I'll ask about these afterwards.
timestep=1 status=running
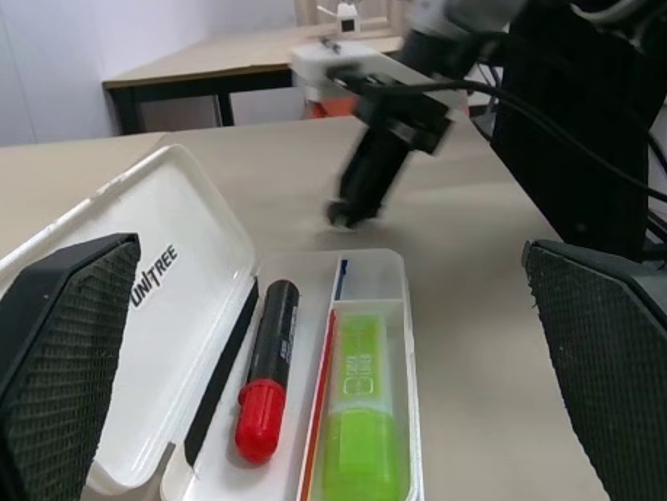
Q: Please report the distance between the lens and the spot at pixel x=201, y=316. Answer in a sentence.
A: The distance between the lens and the spot at pixel x=201, y=316 is 27.9 centimeters.
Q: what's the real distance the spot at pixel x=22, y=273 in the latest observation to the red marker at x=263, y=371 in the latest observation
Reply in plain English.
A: Straight-line distance, the spot at pixel x=22, y=273 in the latest observation to the red marker at x=263, y=371 in the latest observation: 18.2 centimeters.
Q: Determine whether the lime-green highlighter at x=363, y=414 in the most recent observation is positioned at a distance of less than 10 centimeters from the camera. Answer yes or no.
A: No
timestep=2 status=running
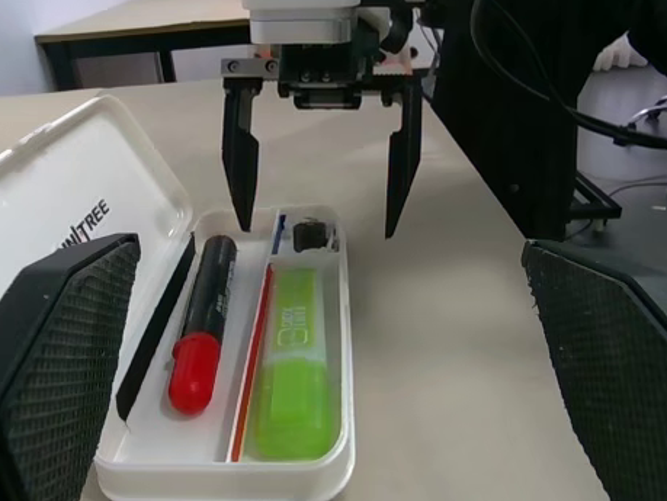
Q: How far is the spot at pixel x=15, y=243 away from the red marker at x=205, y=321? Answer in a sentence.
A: Measured point to point, the spot at pixel x=15, y=243 and the red marker at x=205, y=321 are 8.3 centimeters apart.
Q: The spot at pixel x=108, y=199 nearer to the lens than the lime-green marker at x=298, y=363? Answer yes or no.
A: No
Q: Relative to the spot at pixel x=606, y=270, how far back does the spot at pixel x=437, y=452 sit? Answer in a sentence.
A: Seen from the camera, the spot at pixel x=437, y=452 lies further off than the spot at pixel x=606, y=270 by about 12.0 centimeters.
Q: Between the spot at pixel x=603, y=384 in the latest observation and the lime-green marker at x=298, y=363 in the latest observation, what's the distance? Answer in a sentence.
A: A straight line from the spot at pixel x=603, y=384 in the latest observation to the lime-green marker at x=298, y=363 in the latest observation would be 15.1 centimeters long.
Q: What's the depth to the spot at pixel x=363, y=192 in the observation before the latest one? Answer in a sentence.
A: The camera depth at the spot at pixel x=363, y=192 in the observation before the latest one is 39.4 centimeters.
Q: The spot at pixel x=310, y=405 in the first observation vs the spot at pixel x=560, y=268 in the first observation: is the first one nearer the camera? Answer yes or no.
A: No
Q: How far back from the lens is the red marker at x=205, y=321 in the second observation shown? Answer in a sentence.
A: From where the picture was taken, the red marker at x=205, y=321 in the second observation shown is about 24.9 centimeters away.
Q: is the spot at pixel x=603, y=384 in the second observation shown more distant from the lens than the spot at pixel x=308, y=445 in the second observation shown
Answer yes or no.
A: No
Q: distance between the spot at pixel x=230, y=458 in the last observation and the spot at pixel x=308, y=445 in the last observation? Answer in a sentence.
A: The spot at pixel x=230, y=458 in the last observation and the spot at pixel x=308, y=445 in the last observation sit about 2.6 centimeters from each other.
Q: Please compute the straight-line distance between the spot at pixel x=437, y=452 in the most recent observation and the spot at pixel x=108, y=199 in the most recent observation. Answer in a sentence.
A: Going straight from the spot at pixel x=437, y=452 in the most recent observation to the spot at pixel x=108, y=199 in the most recent observation covers 18.9 centimeters.
